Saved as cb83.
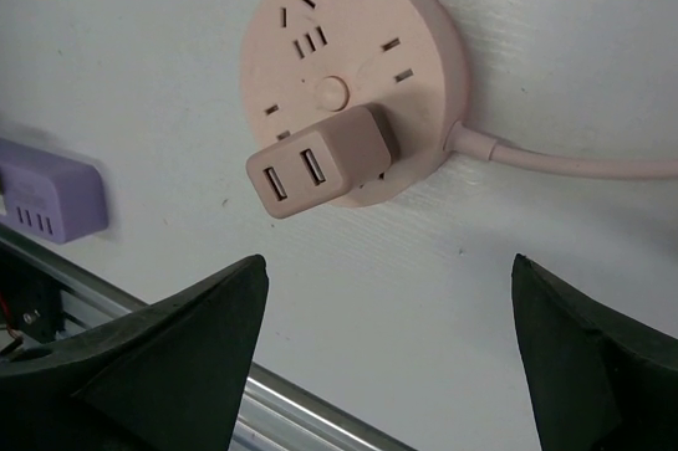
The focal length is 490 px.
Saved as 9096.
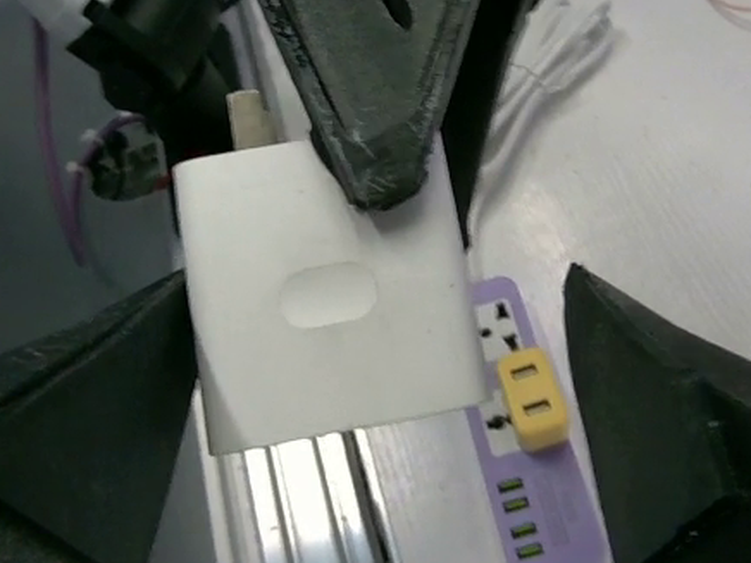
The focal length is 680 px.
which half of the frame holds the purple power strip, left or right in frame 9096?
Right.
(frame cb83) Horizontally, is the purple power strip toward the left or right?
Left.
